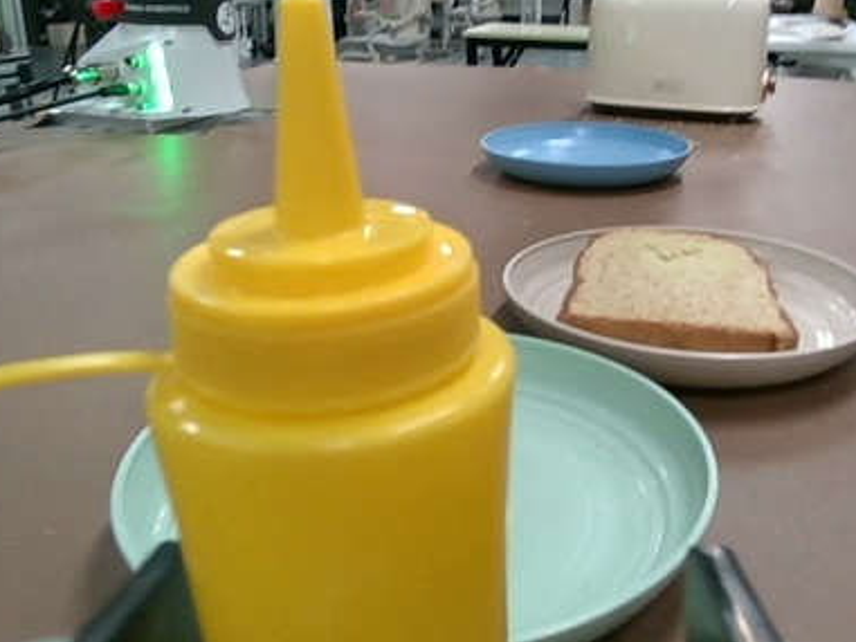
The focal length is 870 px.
Q1. What's the lateral misalignment of the bread slice near (648, 286) relative to the jaws?
(A) left 87mm
(B) right 87mm
A1. (B) right 87mm

Q2. Find the gripper-frame vertical offset from the pointing axis to the bottle near (329, 409).
(A) down 51mm
(B) up 51mm
A2. (B) up 51mm

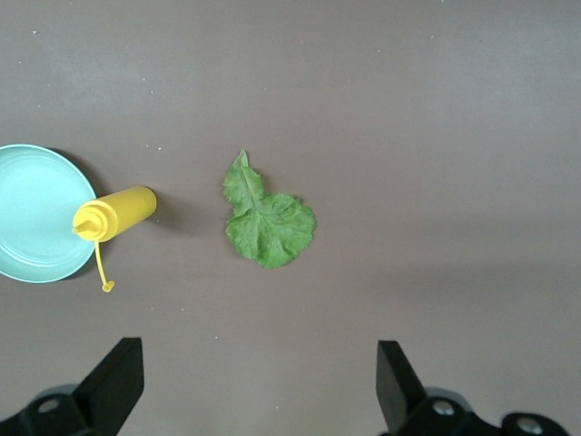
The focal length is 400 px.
Q3. What's the lateral misalignment of the yellow squeeze bottle relative to the jaws?
(A) right 186mm
(B) left 186mm
A3. (B) left 186mm

Q4. Find the gripper-frame vertical offset from the pointing axis to the yellow squeeze bottle. Answer in millimeters.
A4. Up 14mm

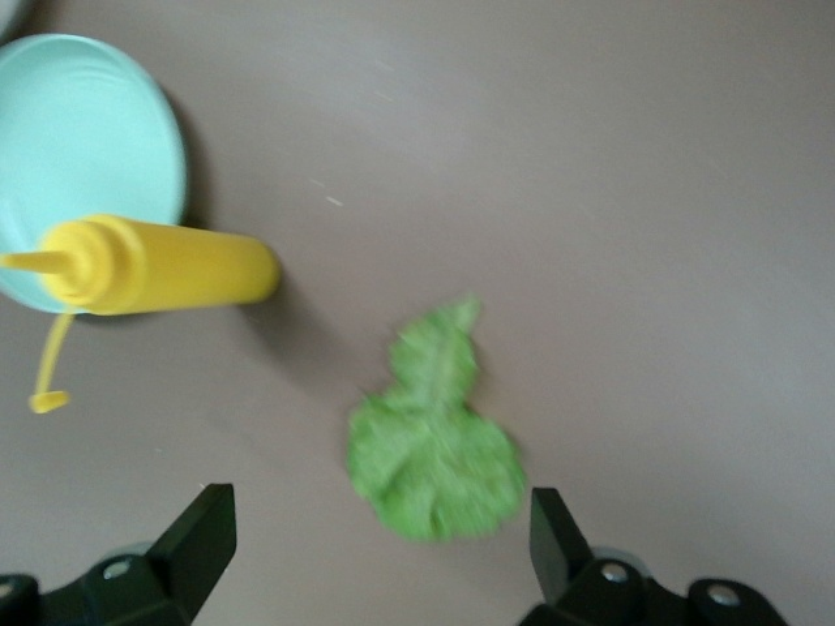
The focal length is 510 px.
Q5. What's the lateral misalignment of the yellow squeeze bottle near (102, 264) relative to the jaws?
(A) right 127mm
(B) left 127mm
A5. (B) left 127mm

Q6. Find the gripper-frame vertical offset from the pointing axis to the mint-green plate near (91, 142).
(A) up 165mm
(B) down 165mm
A6. (A) up 165mm

